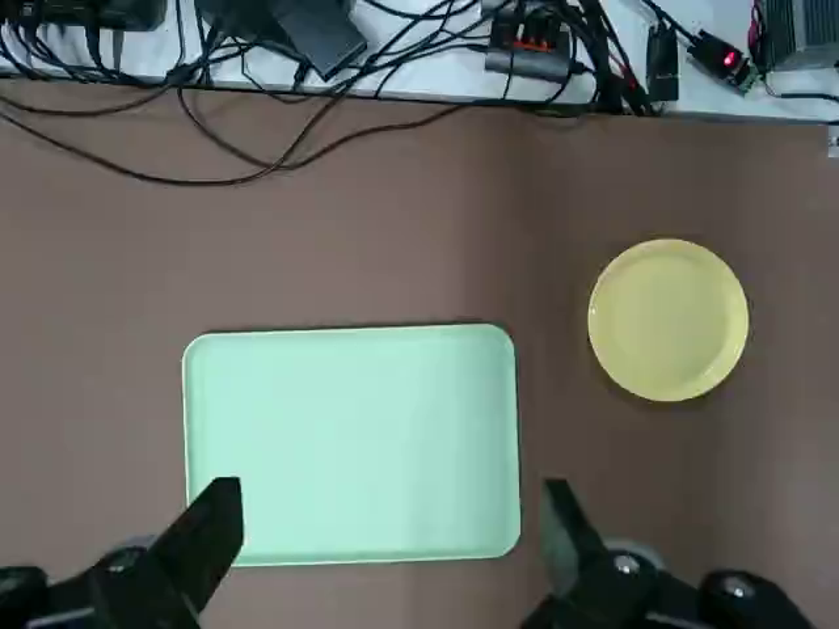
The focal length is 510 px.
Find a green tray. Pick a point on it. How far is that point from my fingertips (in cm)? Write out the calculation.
Where the fingertips would meet: at (394, 486), depth ~ 15.6 cm
Green tray: at (353, 443), depth ~ 59.1 cm
Ahead = object depth - fingertip depth = 59.1 - 15.6 = 43.5 cm
Right of the fingertips ~ -7.1 cm
Down from the fingertips ~ 9.1 cm
Straight-line distance = sqrt(ahead**2 + right**2 + down**2) = sqrt(43.5**2 + (-7.1)**2 + 9.1**2) = 45.0 cm
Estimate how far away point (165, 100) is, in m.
0.60
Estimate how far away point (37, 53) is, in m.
0.59
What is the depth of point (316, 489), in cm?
59.0
